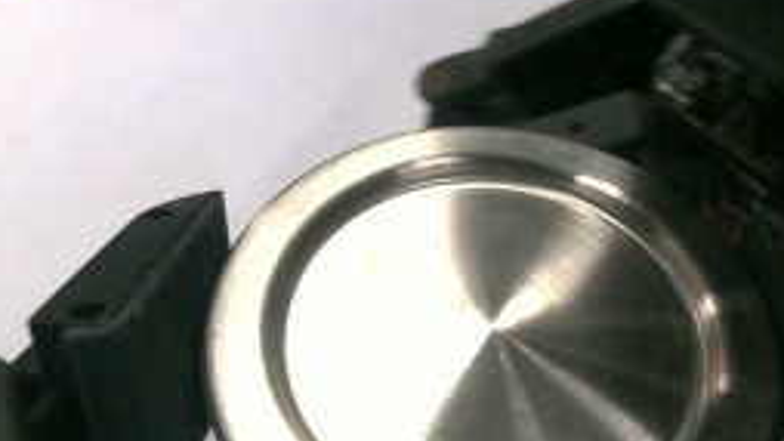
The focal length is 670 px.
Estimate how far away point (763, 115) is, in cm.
10.9
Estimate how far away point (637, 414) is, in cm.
7.8
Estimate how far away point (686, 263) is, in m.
0.088
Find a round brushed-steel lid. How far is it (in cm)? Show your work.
Position in the image: (489, 350)
Edges: (211, 393), (776, 393)
Span in the image = 776 - 211 = 565 px
Actual span ≈ 6.7 cm
Distance = focal length · actual span / span in the image = 670 · 6.7 / 565 = 7.9 cm
